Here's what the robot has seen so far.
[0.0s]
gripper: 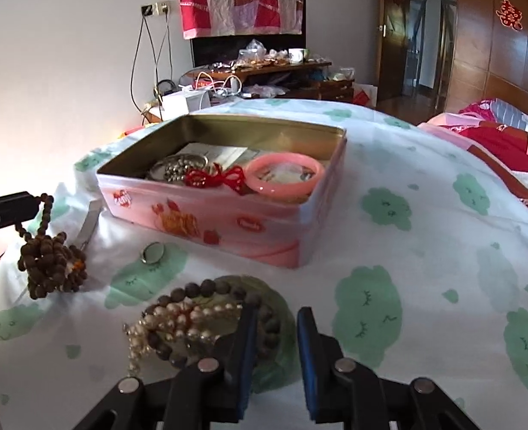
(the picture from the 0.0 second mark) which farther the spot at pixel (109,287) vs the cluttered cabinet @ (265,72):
the cluttered cabinet @ (265,72)
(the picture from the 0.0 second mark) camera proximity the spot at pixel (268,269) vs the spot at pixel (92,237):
the spot at pixel (268,269)
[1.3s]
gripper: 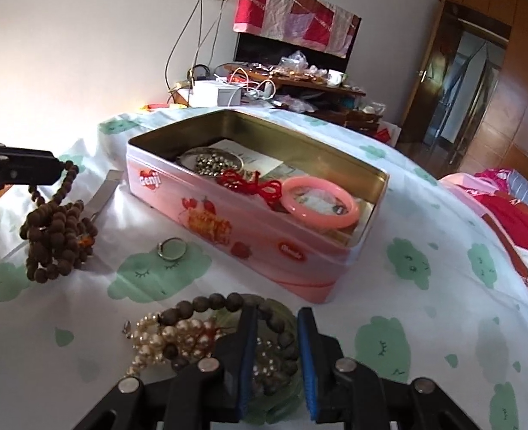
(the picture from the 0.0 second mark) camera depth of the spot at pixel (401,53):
2.73 meters
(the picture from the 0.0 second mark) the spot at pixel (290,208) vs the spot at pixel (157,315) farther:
the spot at pixel (290,208)
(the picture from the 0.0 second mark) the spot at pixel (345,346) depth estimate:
0.12 meters
